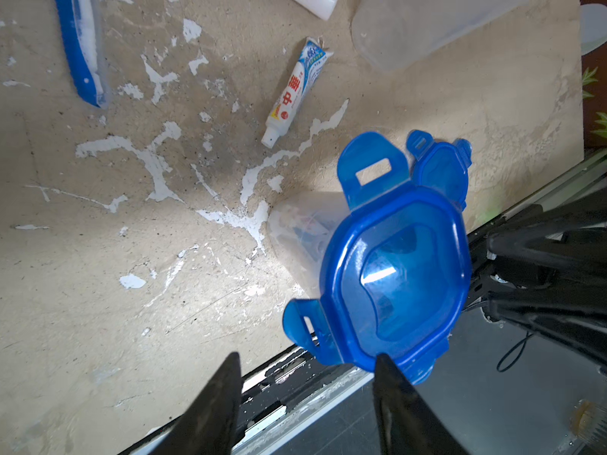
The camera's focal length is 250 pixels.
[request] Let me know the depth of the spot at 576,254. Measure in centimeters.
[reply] ~12.4 centimeters.
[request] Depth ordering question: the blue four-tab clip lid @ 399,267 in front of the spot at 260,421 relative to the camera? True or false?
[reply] True.
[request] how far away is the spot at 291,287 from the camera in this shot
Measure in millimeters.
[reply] ~260 millimeters.
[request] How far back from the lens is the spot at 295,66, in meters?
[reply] ~0.216 meters.
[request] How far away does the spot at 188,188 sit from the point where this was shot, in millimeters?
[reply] ~214 millimeters.
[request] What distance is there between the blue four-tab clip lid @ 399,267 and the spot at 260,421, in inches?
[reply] ~9.7 inches.
